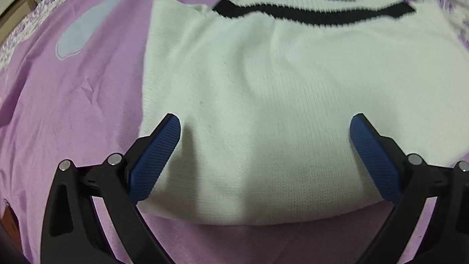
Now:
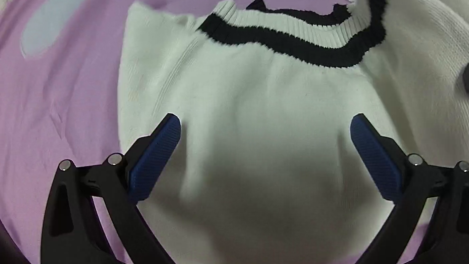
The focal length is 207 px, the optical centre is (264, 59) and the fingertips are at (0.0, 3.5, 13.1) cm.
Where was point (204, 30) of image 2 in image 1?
[216, 10]
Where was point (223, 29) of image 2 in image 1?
[231, 8]
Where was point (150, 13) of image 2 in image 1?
[171, 1]
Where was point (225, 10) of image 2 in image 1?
out of view
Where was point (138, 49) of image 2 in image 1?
[161, 29]
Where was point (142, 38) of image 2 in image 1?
[165, 21]
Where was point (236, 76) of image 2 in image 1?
[244, 39]
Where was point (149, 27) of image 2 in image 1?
[170, 12]
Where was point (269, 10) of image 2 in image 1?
out of view
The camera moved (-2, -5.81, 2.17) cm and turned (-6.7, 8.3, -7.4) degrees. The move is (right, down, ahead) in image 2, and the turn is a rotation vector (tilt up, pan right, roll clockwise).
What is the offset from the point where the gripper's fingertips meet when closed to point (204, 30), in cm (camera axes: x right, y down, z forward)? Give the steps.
Same point in image 1: (216, 10)
Lens distortion: small
Without the rotation = (216, 10) rotated by (6.7, -8.3, 7.4) degrees = (190, -28)
Disparity in y = -28 − 30 = -58 px
Pixels from centre = -28 − 59 = -87 px
Depth = (focal length × move down − pixels from centre × move ahead) ÷ disparity = (207 × (-5.81) − (-87) × 2.17) ÷ (-58) = (-1202.67 − (-188.79)) ÷ (-58) = -1013.88 ÷ (-58) = 17.5 cm
Right of the camera ≈ -5.3 cm
Down from the camera ≈ -2.5 cm
From the fingertips = (right, down, depth) − fingertips = (-5.3, -2.5, 17.5) − (0.0, 3.5, 13.1) = (-5.3, -6.0, 4.4) cm
Would closing now pinch that exact spot? no
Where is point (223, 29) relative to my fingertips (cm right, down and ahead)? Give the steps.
Same point in image 1: (231, 8)
Lens distortion: small
Without the rotation = (231, 8) rotated by (6.7, -8.3, 7.4) degrees = (207, -27)
Disparity in y = -27 − 29 = -56 px
Pixels from centre = -27 − 59 = -86 px
Depth = (focal length × move down − pixels from centre × move ahead) ÷ disparity = (207 × (-5.81) − (-86) × 2.17) ÷ (-56) = (-1202.67 − (-186.62)) ÷ (-56) = -1016.05 ÷ (-56) = 18.1 cm
Right of the camera = (x − centre x) × depth ÷ focal length = (223 − 264) × 18.1 ÷ 207 = -3.6 cm
Down from the camera = (y − centre y) × depth ÷ focal length = (29 − 59) × 18.1 ÷ 207 = -2.6 cm
From the fingertips = (right, down, depth) − fingertips = (-3.6, -2.6, 18.1) − (0.0, 3.5, 13.1) = (-3.6, -6.1, 5.0) cm
Would closing now pinch that exact spot? no
